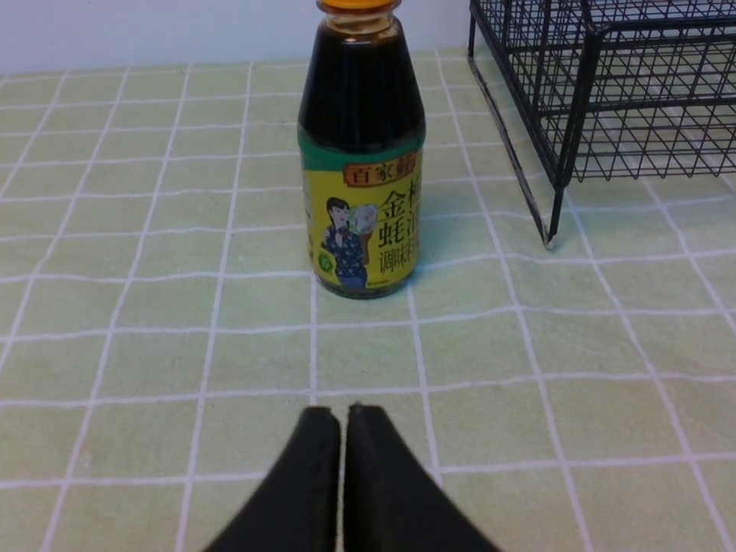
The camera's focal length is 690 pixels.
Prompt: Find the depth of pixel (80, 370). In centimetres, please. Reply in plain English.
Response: The range from the camera to pixel (80, 370) is 30.8cm.

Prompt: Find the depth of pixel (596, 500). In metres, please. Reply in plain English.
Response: The estimated depth of pixel (596, 500) from the camera is 0.261m.

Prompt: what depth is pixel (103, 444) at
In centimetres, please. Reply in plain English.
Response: From the viewpoint of this photo, pixel (103, 444) is 27.8cm away.

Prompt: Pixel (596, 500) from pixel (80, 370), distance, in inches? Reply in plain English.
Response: Pixel (80, 370) lies at a distance from pixel (596, 500) of about 8.8in.

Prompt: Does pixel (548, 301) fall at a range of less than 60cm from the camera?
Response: Yep

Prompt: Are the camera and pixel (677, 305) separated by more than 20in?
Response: Nope

